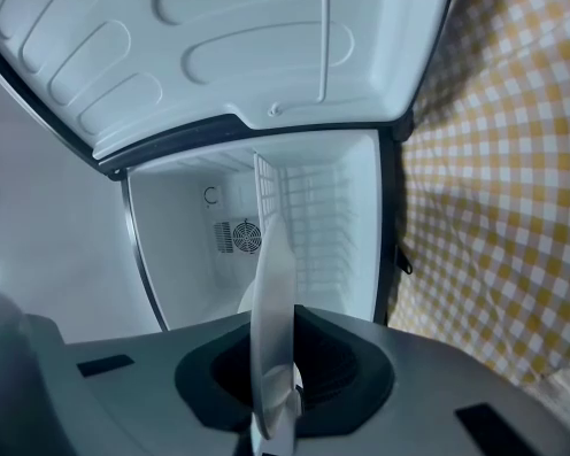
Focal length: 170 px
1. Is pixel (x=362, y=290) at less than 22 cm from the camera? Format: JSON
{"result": false}
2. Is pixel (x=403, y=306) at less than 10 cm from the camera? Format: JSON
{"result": false}
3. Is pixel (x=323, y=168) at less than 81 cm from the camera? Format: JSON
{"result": true}
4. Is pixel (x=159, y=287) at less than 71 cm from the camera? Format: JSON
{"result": true}
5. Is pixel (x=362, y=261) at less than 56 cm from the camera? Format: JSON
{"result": true}
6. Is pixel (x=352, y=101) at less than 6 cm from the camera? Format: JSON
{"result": false}
